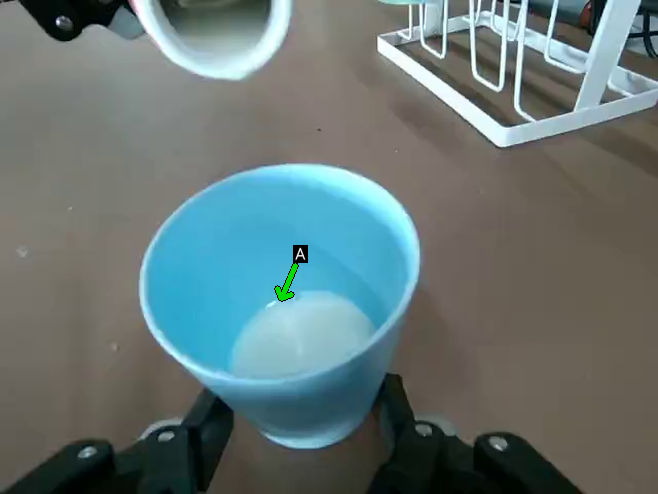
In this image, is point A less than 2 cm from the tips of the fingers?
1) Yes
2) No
2
